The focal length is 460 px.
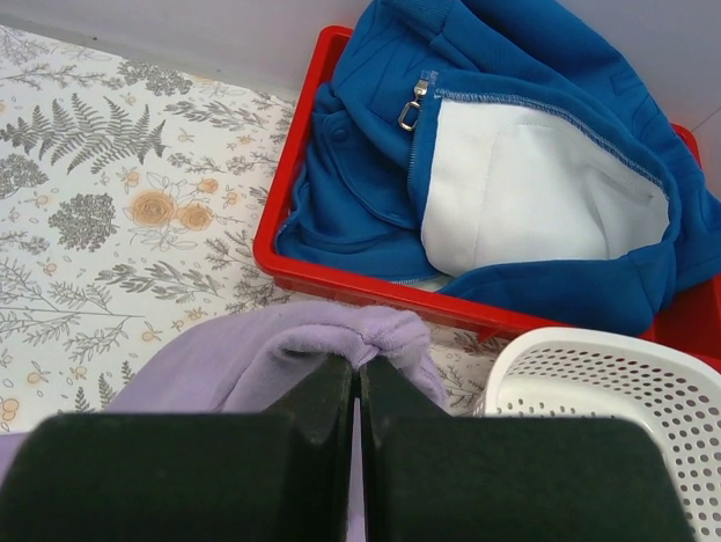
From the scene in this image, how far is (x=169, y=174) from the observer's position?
457 millimetres

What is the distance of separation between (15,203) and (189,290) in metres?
0.180

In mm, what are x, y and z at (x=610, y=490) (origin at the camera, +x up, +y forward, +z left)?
(-15, 30, -17)

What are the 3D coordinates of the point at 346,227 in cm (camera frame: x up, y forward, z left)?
(3.9, 41.4, 1.3)

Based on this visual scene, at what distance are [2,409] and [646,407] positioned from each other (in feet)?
1.818

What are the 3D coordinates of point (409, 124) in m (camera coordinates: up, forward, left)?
(0.130, 0.404, -0.043)

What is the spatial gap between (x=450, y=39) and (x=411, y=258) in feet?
0.616

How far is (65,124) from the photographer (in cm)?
45.8

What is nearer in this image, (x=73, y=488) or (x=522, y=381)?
(x=73, y=488)

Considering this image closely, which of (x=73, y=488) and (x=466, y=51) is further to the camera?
(x=466, y=51)

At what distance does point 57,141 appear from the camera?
17.64 inches

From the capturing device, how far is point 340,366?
0.107m

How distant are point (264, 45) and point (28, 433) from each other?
0.434 metres

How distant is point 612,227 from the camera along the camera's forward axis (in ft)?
1.224

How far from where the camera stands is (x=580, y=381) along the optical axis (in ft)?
1.394

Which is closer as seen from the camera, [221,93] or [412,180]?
[412,180]

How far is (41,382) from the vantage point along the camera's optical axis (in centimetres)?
35.6

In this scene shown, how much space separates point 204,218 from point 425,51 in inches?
10.04

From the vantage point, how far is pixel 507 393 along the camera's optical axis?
0.419 metres

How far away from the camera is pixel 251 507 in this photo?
0.030 meters

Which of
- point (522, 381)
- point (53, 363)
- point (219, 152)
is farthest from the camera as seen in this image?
point (219, 152)

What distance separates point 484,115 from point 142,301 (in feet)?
1.105

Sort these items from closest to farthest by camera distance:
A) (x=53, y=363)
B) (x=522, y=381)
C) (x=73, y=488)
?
(x=73, y=488) → (x=53, y=363) → (x=522, y=381)
